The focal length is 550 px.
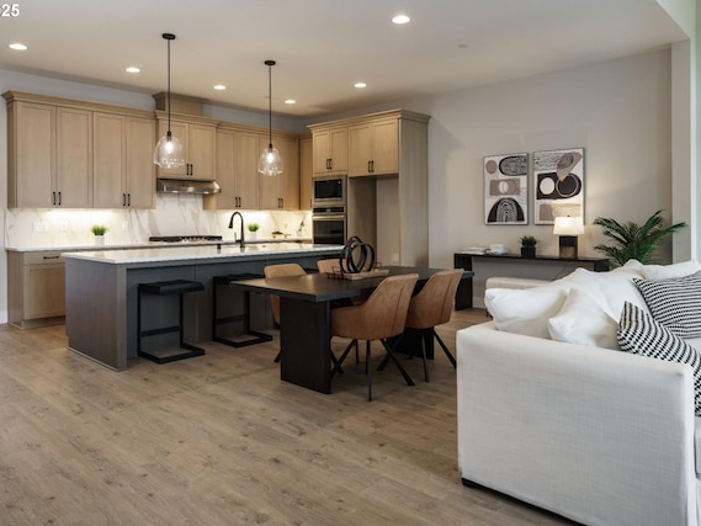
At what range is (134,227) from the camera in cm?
743

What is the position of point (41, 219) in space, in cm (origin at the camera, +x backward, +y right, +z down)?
(-666, -371, -52)

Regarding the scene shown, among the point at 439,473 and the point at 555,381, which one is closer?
the point at 555,381

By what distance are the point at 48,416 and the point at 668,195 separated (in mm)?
5749

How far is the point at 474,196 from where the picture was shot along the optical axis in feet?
23.3

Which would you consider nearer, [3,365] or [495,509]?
[495,509]

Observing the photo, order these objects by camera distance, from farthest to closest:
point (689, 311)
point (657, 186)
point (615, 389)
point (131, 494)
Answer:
point (657, 186) > point (689, 311) > point (131, 494) > point (615, 389)

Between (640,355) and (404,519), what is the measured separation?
1.10m

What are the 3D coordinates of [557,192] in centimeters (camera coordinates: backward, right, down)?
(-631, 238, -81)

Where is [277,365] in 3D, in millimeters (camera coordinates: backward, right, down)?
(-4492, -591, 832)

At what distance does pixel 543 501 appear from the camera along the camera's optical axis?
7.03 feet

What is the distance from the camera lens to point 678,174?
5270mm

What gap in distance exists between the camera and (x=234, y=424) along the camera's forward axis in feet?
10.5

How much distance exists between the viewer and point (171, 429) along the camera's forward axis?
3136 mm

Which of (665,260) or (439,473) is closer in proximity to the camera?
(439,473)

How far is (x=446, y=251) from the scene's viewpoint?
24.5 ft

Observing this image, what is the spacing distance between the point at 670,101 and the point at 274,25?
13.0 feet

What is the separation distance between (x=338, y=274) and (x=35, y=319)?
404 centimetres

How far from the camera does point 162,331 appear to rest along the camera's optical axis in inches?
196

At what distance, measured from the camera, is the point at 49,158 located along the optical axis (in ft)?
20.9

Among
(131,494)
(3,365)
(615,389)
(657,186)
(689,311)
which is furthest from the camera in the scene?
(657,186)

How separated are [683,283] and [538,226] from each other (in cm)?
328

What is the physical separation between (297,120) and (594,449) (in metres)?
8.26
